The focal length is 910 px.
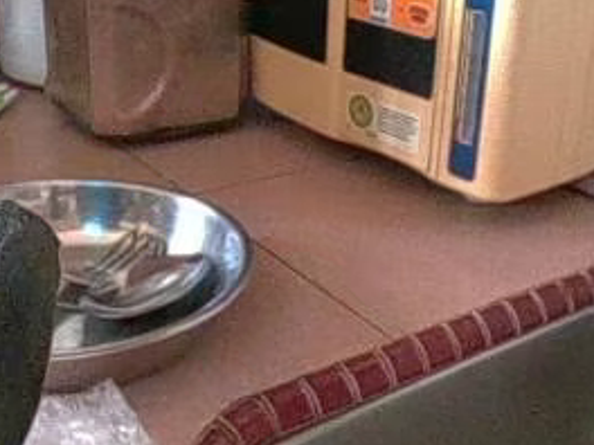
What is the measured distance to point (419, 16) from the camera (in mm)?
480

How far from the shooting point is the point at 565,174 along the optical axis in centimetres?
50.4

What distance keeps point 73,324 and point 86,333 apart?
0.039ft

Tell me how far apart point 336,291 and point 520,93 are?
139 millimetres

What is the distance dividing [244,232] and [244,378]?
0.236 ft

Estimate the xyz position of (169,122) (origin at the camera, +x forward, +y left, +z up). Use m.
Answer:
(0.590, 0.083, 0.067)

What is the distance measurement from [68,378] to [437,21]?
0.874 ft

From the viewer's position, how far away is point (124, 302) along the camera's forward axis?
0.401m

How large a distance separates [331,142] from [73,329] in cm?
27.5

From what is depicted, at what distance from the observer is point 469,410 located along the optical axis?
1.369ft

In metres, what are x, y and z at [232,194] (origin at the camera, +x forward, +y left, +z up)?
(0.530, 0.037, 0.017)

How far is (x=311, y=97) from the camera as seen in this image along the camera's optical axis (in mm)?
569

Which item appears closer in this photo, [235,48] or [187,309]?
[187,309]

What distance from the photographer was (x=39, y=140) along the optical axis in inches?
23.74

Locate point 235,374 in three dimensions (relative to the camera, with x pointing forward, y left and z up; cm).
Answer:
(37.1, 2.5, -6.2)

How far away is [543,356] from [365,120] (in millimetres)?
176

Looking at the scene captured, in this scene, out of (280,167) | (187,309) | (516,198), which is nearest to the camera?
(187,309)

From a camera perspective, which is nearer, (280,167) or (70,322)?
(70,322)

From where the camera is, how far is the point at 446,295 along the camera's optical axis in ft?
1.439

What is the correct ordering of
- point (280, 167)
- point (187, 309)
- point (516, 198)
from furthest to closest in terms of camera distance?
1. point (280, 167)
2. point (516, 198)
3. point (187, 309)

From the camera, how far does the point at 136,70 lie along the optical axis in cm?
56.8

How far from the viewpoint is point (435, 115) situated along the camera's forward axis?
0.487 meters

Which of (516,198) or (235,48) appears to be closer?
(516,198)
